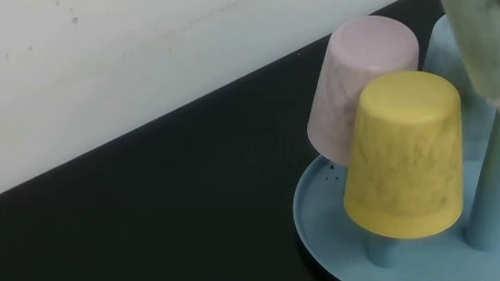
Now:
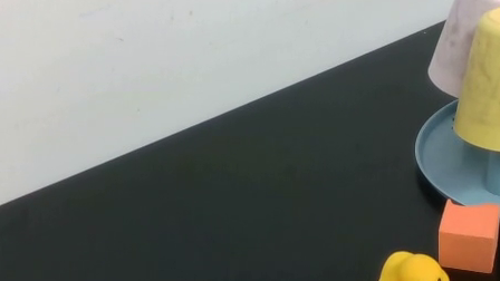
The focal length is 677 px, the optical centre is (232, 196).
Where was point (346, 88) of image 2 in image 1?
[218, 127]
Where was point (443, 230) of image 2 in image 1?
out of view
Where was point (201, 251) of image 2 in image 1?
out of view
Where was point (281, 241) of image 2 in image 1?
out of view
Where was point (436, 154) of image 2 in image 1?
[316, 215]
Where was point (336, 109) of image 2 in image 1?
[208, 155]
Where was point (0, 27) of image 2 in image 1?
out of view
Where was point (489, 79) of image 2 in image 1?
[368, 163]
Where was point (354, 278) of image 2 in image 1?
out of view
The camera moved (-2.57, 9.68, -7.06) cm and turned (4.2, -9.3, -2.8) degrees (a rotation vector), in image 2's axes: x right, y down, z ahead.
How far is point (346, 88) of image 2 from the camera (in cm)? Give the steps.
Same point in image 1: (218, 127)
Lens distortion: small
Without the rotation = (218, 127) rotated by (-4.2, 9.3, 2.8) degrees = (331, 179)
Parallax in y = 179 − 88 = 91 px
Pixels from centre = 179 − 196 = -17 px
Depth = (focal length × move down − pixels from centre × move ahead) ÷ parallax = (677 × 9.68 − (-17) × (-7.06)) ÷ 91 = (6553.36 − 120.02) ÷ 91 = 6433.34 ÷ 91 = 70.7 cm
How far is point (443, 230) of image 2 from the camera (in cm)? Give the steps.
Same point in image 1: out of view, so can't triangulate
Depth ≈ 47.8 cm
